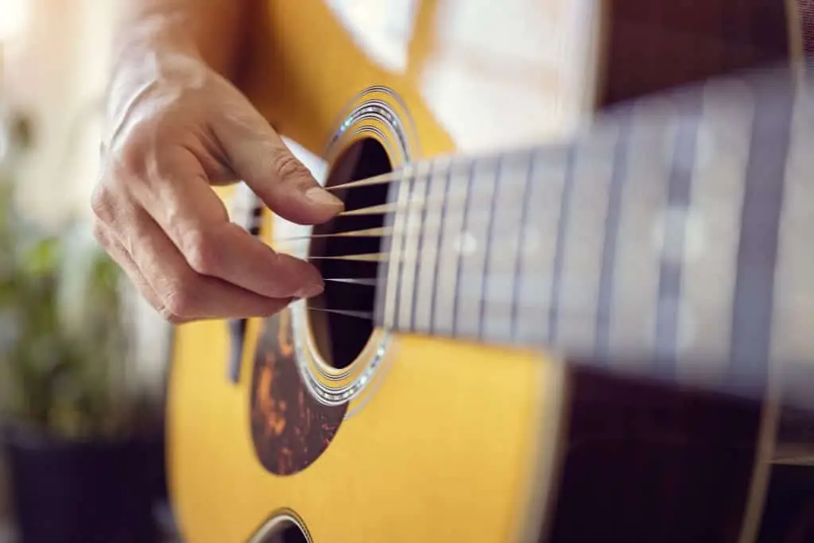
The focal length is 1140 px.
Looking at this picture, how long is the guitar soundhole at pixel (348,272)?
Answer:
roughly 0.096 metres
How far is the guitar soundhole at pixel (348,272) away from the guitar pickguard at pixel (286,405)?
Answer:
roughly 0.078 metres
